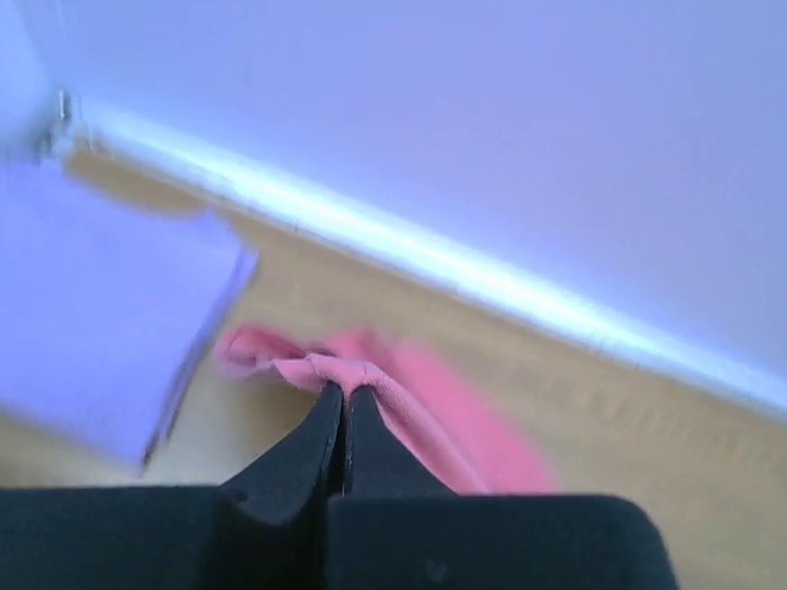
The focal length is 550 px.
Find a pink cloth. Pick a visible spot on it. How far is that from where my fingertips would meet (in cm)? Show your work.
Where the fingertips would meet: pixel (350, 385), depth ~ 14.9 cm
Pink cloth: pixel (418, 376), depth ~ 55.6 cm
Forward = object depth - fingertip depth = 55.6 - 14.9 = 40.7 cm
Right of the fingertips ~ 5.4 cm
Down from the fingertips ~ 3.6 cm
Straight-line distance = sqrt(forward**2 + right**2 + down**2) = sqrt(40.7**2 + 5.4**2 + 3.6**2) = 41.2 cm
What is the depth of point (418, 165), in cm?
50.1
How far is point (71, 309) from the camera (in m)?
0.493
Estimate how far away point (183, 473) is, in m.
0.482
